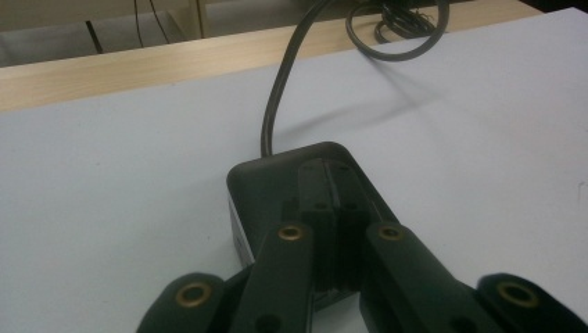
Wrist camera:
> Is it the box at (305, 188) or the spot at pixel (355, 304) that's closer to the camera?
box at (305, 188)
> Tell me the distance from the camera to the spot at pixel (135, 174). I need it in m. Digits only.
0.193
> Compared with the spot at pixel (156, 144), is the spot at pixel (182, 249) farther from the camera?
no
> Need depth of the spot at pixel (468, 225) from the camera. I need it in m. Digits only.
0.193
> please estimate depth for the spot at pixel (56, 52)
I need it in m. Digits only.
1.349
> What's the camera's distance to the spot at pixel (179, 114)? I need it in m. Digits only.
0.230
